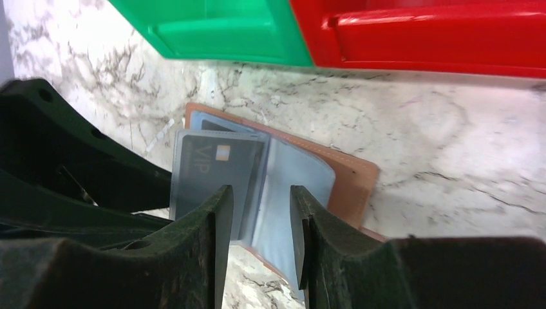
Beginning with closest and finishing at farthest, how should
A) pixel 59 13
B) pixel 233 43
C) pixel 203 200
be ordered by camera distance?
pixel 233 43 → pixel 203 200 → pixel 59 13

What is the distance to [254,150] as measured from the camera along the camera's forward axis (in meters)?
0.194

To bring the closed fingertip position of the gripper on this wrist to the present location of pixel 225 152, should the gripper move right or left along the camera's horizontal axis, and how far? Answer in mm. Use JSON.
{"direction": "left", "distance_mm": 26}

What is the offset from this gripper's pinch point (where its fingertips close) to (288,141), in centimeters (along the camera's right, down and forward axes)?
(1.5, -2.8, 3.8)

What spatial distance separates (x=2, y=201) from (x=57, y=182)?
5.7cm

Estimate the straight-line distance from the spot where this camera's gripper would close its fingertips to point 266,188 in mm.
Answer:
58

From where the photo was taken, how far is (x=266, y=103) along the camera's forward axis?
0.193 metres

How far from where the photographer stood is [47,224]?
12.2 centimetres

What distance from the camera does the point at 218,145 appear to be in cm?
17.9

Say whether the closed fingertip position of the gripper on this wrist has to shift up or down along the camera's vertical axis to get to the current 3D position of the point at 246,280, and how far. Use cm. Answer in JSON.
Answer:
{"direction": "down", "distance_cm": 9.0}

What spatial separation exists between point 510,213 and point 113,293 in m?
0.156

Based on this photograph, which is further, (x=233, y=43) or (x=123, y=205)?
(x=123, y=205)

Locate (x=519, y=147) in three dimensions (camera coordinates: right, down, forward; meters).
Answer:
(0.106, -0.004, 0.120)

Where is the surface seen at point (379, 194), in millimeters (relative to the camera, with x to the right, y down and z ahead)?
(60, 22, 159)

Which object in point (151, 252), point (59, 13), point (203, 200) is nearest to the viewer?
point (151, 252)

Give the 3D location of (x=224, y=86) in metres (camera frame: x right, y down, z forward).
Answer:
(-0.039, -0.053, 0.212)

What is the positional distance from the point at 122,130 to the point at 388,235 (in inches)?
11.62

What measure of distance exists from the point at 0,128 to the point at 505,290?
19.4 centimetres

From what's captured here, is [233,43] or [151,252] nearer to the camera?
[151,252]

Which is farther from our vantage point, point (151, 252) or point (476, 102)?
point (476, 102)

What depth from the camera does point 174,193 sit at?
0.593 ft

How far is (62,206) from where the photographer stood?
130 mm

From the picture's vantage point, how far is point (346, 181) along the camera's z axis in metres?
0.168

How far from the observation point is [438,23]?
0.091 metres

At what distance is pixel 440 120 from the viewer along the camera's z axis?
0.135m

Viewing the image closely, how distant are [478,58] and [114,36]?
31.9 centimetres

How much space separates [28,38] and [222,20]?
1.536 feet
